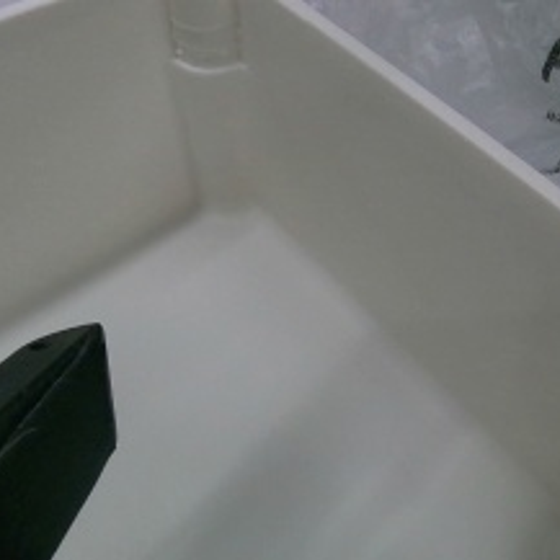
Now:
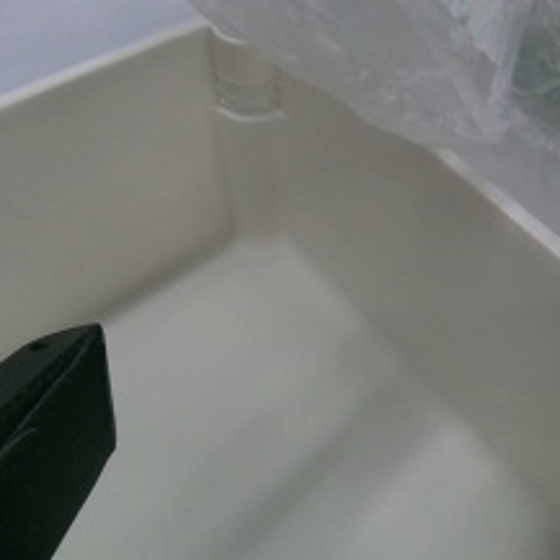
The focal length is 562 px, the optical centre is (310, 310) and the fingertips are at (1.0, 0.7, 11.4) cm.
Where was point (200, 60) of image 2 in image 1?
[153, 4]
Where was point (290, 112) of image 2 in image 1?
[253, 64]
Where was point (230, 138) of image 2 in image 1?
[190, 93]
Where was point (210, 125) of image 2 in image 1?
[167, 78]
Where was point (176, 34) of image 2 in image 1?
out of view
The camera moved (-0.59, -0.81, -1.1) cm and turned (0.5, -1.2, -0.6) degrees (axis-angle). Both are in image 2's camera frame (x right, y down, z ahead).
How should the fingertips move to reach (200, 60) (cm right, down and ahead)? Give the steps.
Match in image 1: (153, 4)
Lens distortion: small
Corrected for the turn = (153, 4) rotated by (-0.5, 1.2, 0.6) degrees = (169, 10)
Disparity in y = 10 - 60 = -50 px
Pixels from centre = 10 - 310 = -300 px
Depth = (focal length * move down - pixels from centre * move ahead) / disparity = (562 * (-0.81) - (-300) * (-1.1)) / (-50) = (-455.22 - 330) / (-50) = -785.22 / (-50) = 15.7 cm
Right of the camera = (x - centre x) * depth / focal length = (200 - 310) * 15.7 / 562 = -3.1 cm
Down from the camera = (y - centre y) * depth / focal length = (60 - 310) * 15.7 / 562 = -7.0 cm
Offset = (right, down, depth) - fingertips = (-3.1, -7.0, 15.7) - (1.0, 0.7, 11.4) = (-4.1, -7.7, 4.3) cm
Between the fingers? no
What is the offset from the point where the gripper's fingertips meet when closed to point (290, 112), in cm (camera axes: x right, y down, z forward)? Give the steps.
Match in image 1: (253, 64)
Lens distortion: small
Corrected for the turn = (253, 64) rotated by (-0.5, 1.2, 0.6) degrees = (268, 70)
Disparity in y = 70 - 112 = -42 px
Pixels from centre = 70 - 310 = -240 px
Depth = (focal length * move down - pixels from centre * move ahead) / disparity = (562 * (-0.81) - (-240) * (-1.1)) / (-42) = (-455.22 - 264) / (-42) = -719.22 / (-42) = 17.1 cm
Right of the camera = (x - centre x) * depth / focal length = (290 - 310) * 17.1 / 562 = -0.6 cm
Down from the camera = (y - centre y) * depth / focal length = (112 - 310) * 17.1 / 562 = -6.0 cm
Offset = (right, down, depth) - fingertips = (-0.6, -6.0, 17.1) - (1.0, 0.7, 11.4) = (-1.6, -6.7, 5.7) cm
Between the fingers? no
